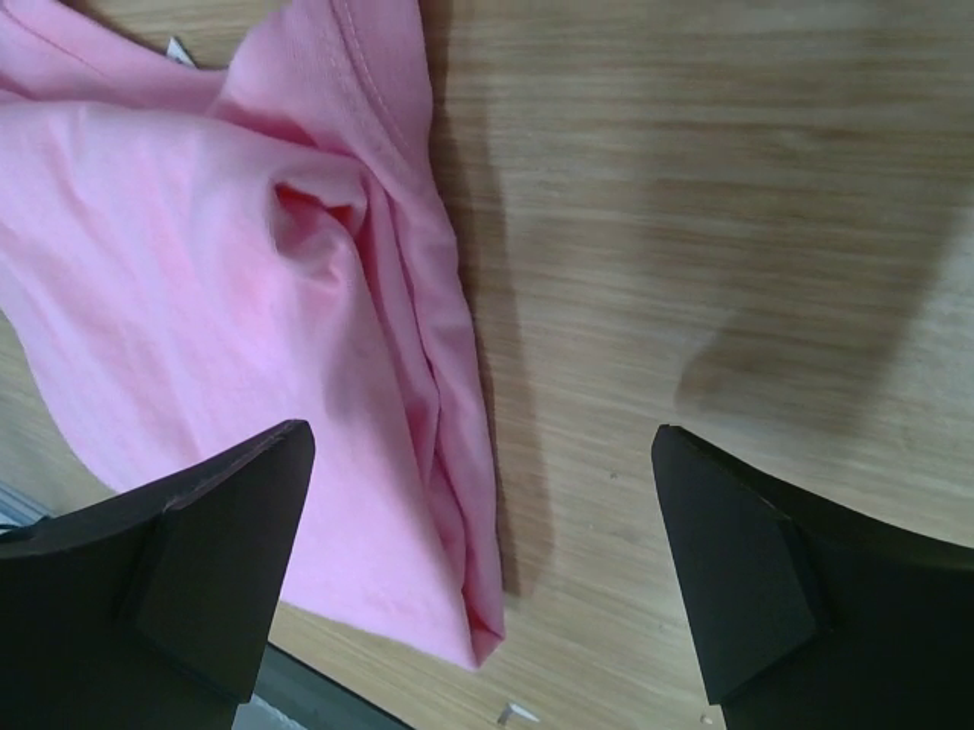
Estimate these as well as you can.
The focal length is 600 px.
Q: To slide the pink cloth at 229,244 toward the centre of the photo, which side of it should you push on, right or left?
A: left
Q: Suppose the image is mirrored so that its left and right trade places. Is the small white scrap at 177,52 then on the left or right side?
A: right
